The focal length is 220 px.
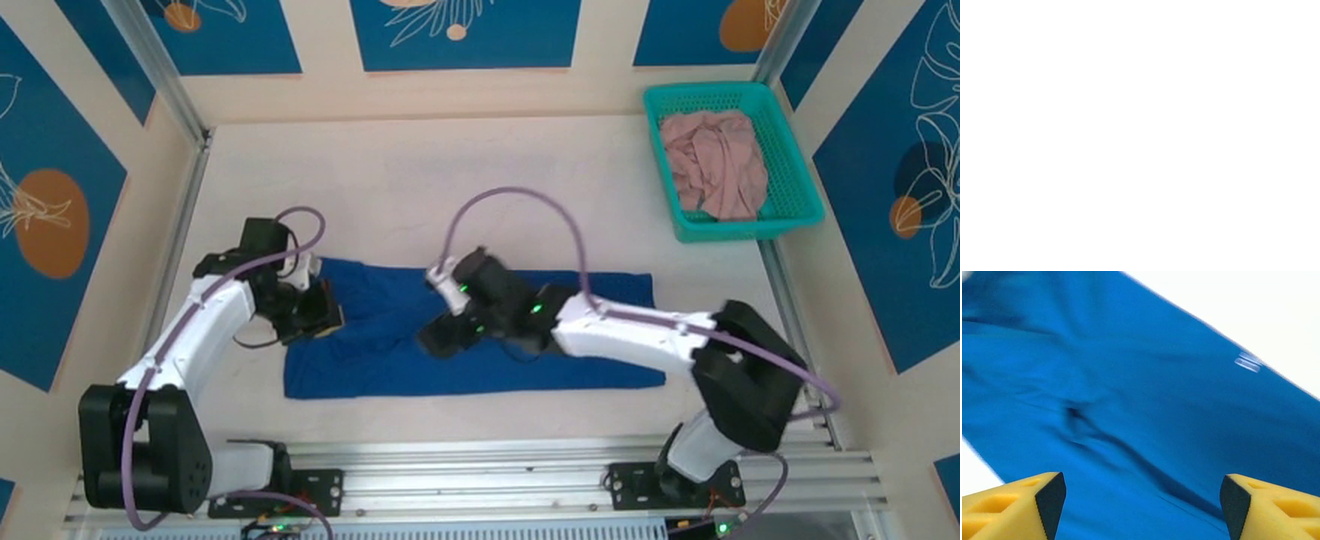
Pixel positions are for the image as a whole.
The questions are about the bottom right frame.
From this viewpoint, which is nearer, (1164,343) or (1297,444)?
(1297,444)

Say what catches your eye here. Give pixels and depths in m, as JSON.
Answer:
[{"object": "small white label", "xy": [1248, 361], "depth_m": 0.194}, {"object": "blue cloth", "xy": [1141, 411], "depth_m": 0.204}]

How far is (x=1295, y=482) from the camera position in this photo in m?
0.171

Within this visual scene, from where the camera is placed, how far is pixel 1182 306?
0.723 feet

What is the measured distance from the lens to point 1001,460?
22.2 cm

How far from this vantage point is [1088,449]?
206 millimetres

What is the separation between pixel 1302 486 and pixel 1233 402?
8.3 cm

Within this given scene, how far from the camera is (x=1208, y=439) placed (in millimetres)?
188

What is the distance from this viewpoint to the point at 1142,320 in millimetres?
221

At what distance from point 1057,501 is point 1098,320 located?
0.190 m

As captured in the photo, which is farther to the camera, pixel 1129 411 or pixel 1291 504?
pixel 1129 411

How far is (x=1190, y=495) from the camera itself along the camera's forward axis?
0.598ft

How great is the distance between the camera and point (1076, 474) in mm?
204

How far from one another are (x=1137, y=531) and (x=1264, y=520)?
146mm

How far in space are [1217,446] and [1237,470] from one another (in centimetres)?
2.4

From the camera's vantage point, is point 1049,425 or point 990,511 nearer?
point 990,511

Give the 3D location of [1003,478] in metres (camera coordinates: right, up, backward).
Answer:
(-0.137, -0.074, -0.220)

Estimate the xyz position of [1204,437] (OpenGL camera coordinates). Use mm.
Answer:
(55, -27, -189)
